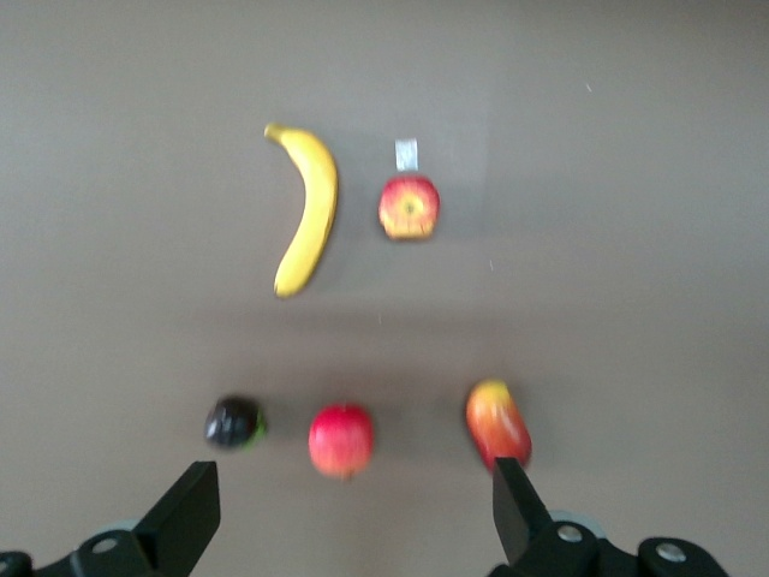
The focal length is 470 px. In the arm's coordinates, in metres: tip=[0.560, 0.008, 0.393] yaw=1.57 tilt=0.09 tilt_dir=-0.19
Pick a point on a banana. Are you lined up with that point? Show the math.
Banana: pixel (310, 156)
Spot straight below the gripper: (385, 288)
Offset right in the picture ~ -0.075 m
Offset up in the picture ~ 0.151 m
Picture right, in the arm's axes = (cos(yaw), sin(yaw)) = (cos(1.57), sin(1.57)) = (0.001, 1.000)
Picture up, in the arm's axes = (-sin(yaw), cos(yaw)) = (-1.000, 0.001)
Move = offset right * picture right + offset up * picture up = -0.075 * (0.001, 1.000) + 0.151 * (-1.000, 0.001) = (-0.151, -0.075) m
Target = tip + move = (0.560, 0.008) + (-0.151, -0.075) = (0.409, -0.067) m
Length of the move = sqrt((-0.151)**2 + (-0.075)**2) = 0.169 m
Lined up (within 0.02 m)? 0.169 >= 0.02, so no
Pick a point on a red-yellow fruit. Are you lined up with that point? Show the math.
Red-yellow fruit: pixel (495, 421)
Spot straight below the gripper: (385, 288)
Offset right in the picture ~ 0.123 m
Offset up in the picture ~ -0.146 m
Picture right, in the arm's axes = (cos(yaw), sin(yaw)) = (cos(1.57), sin(1.57)) = (0.001, 1.000)
Picture up, in the arm's axes = (-sin(yaw), cos(yaw)) = (-1.000, 0.001)
Move = offset right * picture right + offset up * picture up = 0.123 * (0.001, 1.000) + (-0.146) * (-1.000, 0.001) = (0.146, 0.123) m
Target = tip + move = (0.560, 0.008) + (0.146, 0.123) = (0.706, 0.131) m
Length of the move = sqrt(0.146**2 + 0.123**2) = 0.191 m
Lined up (within 0.02 m)? 0.191 >= 0.02, so no
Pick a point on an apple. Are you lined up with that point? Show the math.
Apple: pixel (340, 441)
Spot straight below the gripper: (385, 288)
Offset right in the picture ~ -0.052 m
Offset up in the picture ~ -0.162 m
Picture right, in the arm's axes = (cos(yaw), sin(yaw)) = (cos(1.57), sin(1.57)) = (0.001, 1.000)
Picture up, in the arm's axes = (-sin(yaw), cos(yaw)) = (-1.000, 0.001)
Move = offset right * picture right + offset up * picture up = -0.052 * (0.001, 1.000) + (-0.162) * (-1.000, 0.001) = (0.162, -0.052) m
Target = tip + move = (0.560, 0.008) + (0.162, -0.052) = (0.722, -0.044) m
Length of the move = sqrt(0.162**2 + (-0.052)**2) = 0.170 m
Lined up (within 0.02 m)? 0.170 >= 0.02, so no
